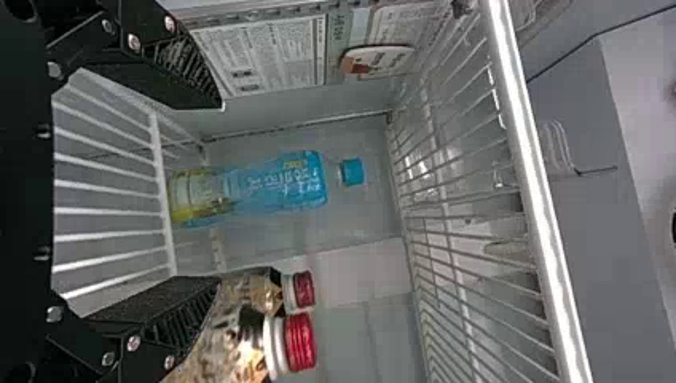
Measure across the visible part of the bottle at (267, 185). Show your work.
Real size: about 20.0 cm
Opposite edges: (169, 202), (362, 170)
Apparent size = sqrt((362 - 169)^2 + (202 - 170)^2) = 196 px
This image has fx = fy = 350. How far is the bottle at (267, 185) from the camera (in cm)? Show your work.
Distance = focal length * real size / apparent size = 350 * 20.0 / 196 = 35.7 cm
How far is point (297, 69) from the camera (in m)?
0.336
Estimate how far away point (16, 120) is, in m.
0.074
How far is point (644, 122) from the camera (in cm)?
35.1
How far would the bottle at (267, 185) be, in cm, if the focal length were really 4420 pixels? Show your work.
Distance = focal length * real size / apparent size = 4420 * 20.0 / 196 = 451.0 cm
